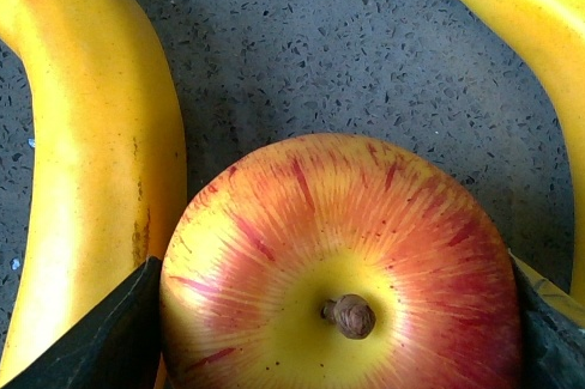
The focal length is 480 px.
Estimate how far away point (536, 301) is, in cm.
8.0
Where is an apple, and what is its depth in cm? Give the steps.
Location: (339, 315)
Opposite edges: (161, 293), (516, 293)
Apparent span = 516 - 161 = 355 px
True span ~ 6.0 cm
Distance from the camera = focal length * true span / apparent span = 480 * 6.0 / 355 = 8.1 cm
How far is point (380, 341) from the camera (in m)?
0.076
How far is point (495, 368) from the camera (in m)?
0.075
